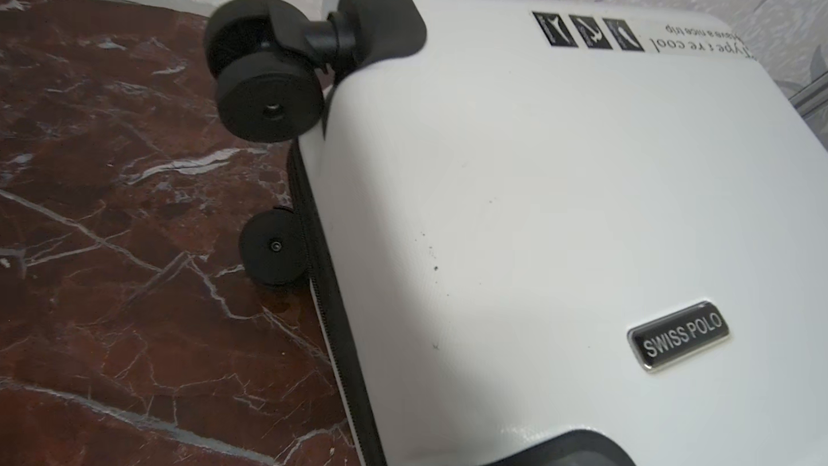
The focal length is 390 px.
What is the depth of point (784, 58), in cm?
61.2
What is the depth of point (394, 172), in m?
0.158
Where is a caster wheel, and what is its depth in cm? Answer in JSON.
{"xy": [270, 240], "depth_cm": 31.1}
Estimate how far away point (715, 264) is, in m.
0.185
